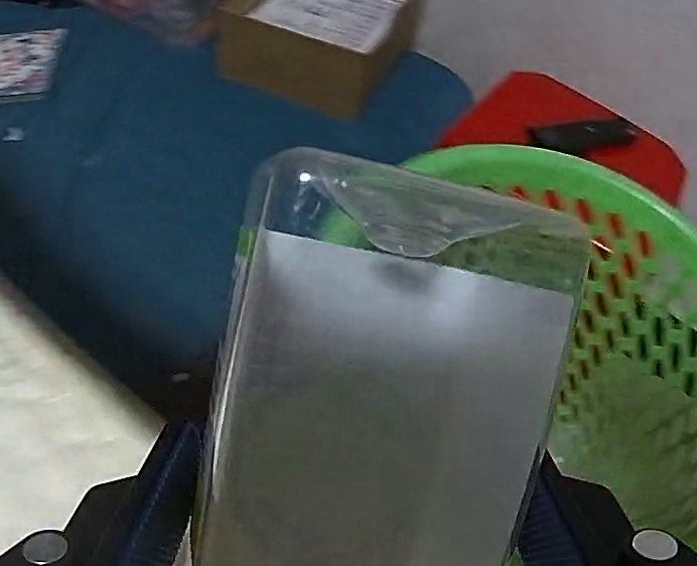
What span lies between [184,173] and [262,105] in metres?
0.158

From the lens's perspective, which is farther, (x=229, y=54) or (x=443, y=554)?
(x=229, y=54)

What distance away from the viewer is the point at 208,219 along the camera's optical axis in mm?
651

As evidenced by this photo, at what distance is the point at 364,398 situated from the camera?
0.296 ft

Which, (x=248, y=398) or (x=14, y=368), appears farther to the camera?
(x=14, y=368)

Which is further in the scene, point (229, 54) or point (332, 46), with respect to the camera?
point (229, 54)

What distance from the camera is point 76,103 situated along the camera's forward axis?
73.1cm

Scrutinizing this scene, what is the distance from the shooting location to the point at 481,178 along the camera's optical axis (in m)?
0.358

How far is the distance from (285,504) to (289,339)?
26 mm

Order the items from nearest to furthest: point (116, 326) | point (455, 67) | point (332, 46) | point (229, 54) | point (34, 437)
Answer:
point (34, 437)
point (116, 326)
point (332, 46)
point (229, 54)
point (455, 67)

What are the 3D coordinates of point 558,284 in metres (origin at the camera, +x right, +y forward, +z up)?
(0.031, 0.090, 0.000)

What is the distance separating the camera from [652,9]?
69.2 cm

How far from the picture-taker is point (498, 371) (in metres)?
0.090

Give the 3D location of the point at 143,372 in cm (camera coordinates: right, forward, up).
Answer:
(-18.5, 53.6, -8.1)

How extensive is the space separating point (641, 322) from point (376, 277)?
360 millimetres

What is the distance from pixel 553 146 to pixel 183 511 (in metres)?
0.627

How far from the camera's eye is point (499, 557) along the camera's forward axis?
0.093m

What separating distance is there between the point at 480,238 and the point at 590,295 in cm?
35.9

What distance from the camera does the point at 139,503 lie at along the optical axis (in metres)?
0.088

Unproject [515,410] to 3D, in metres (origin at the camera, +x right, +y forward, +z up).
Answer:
(0.025, 0.091, -0.019)

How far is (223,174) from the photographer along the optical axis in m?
0.692

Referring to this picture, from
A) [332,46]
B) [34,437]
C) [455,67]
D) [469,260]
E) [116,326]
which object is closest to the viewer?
[469,260]

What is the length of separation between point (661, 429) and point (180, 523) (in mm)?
365
